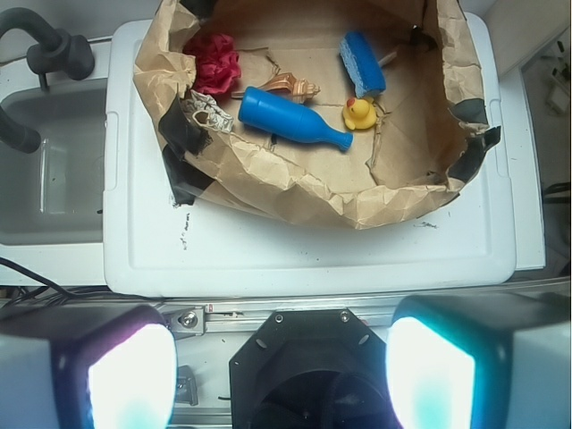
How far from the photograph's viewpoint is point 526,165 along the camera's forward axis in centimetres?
29.1

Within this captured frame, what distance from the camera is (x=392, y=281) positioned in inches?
11.05

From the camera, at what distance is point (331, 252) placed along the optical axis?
0.930 ft

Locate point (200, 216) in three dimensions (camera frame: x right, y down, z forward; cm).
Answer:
(-6.9, -0.2, 28.7)

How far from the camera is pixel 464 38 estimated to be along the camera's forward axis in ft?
0.651

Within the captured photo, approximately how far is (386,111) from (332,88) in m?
0.060

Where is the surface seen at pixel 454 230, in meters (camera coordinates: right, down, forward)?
(0.182, 0.011, 0.286)

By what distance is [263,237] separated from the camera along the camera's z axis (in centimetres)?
28.5

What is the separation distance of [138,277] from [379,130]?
11.10 inches

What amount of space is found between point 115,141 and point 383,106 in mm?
276

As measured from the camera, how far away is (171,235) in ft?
0.938

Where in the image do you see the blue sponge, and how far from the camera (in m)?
(361, 63), 0.279 m

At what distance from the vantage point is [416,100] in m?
0.298

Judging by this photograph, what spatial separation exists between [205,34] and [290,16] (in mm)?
88

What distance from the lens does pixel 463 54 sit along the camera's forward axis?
19.9 centimetres
